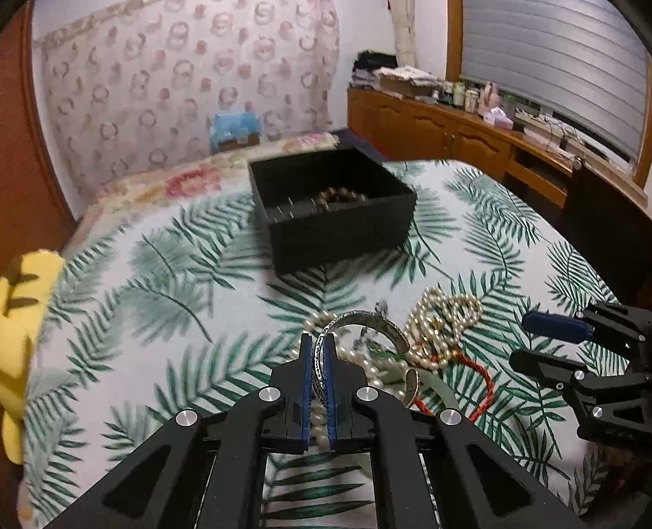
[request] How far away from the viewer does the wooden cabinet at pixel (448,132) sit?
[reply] 1.270m
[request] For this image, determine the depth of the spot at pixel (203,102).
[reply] 1.551m
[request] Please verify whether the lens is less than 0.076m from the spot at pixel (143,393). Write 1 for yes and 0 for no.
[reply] 0
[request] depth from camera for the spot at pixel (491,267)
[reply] 0.232m
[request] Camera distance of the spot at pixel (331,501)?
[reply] 0.101m
